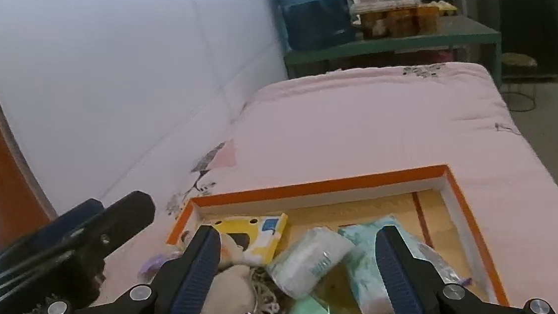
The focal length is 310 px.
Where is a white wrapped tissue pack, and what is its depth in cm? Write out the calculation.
Position in the image: (311, 260)
Endpoints: (279, 288), (338, 233)
Size in pixels = sqrt((338 - 279)^2 + (288 - 233)^2) = 81 px
Actual size: about 5.4 cm
Depth = focal length * actual size / size in pixels = 310 * 5.4 / 81 = 20.7 cm
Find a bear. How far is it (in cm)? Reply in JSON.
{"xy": [226, 290], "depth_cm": 19.6}
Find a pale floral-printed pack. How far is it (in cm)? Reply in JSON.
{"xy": [364, 273], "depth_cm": 18.4}
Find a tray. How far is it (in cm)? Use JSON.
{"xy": [469, 209], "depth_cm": 23.9}
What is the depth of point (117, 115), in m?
0.371
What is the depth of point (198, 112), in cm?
56.6
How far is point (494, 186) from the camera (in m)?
0.298
